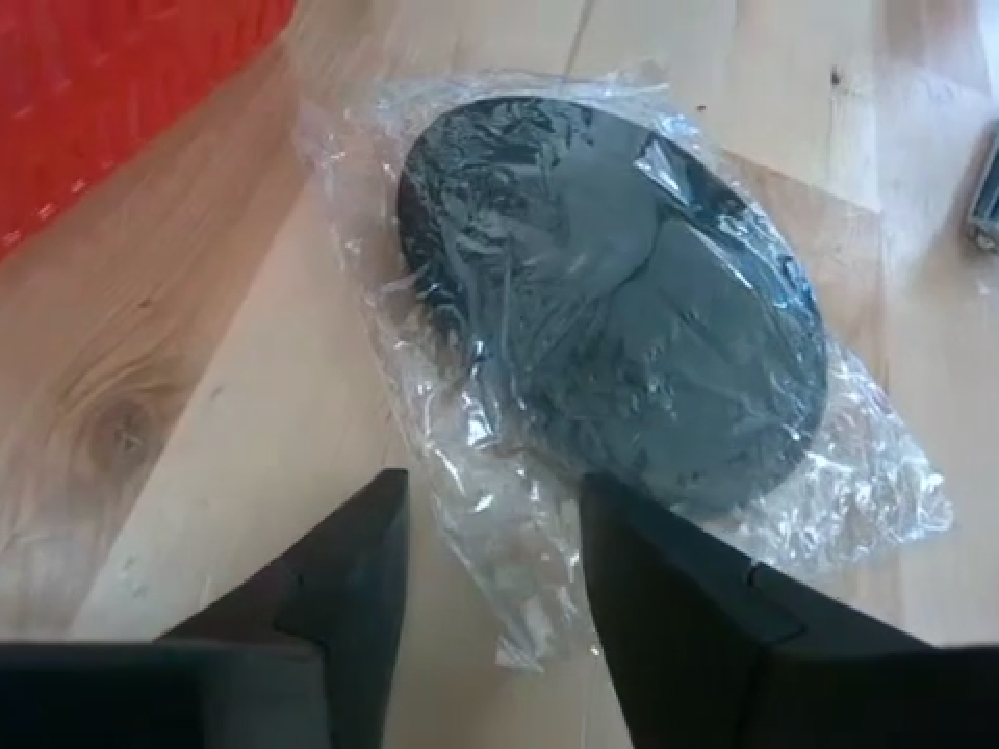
Is the round black disc at (615, 302) found on the right side of the jaws from the camera's view? Write 1 for yes and 0 for no.
1
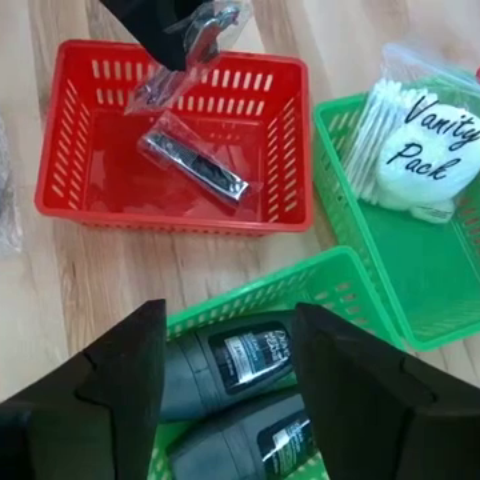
Is the dark grey bottles at (231, 378) found on the right side of the jaws from the camera's view? Write 1 for yes and 0 for no.
1
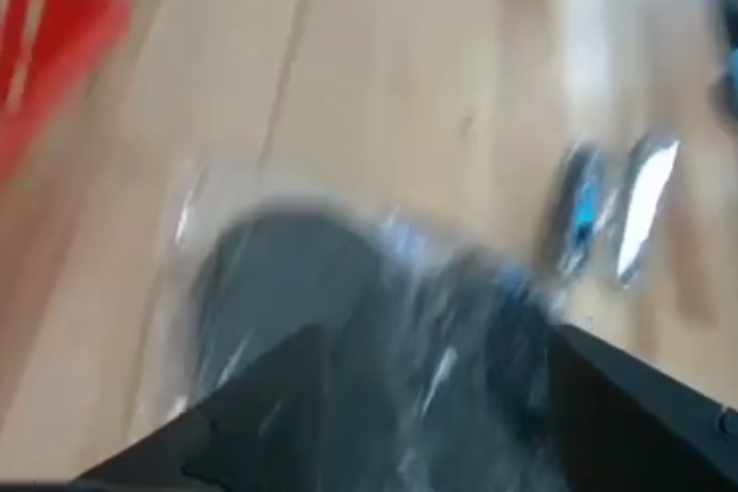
Is the disc packets at (345, 367) found on the right side of the jaws from the camera's view? Write 1 for yes and 0 for no.
0
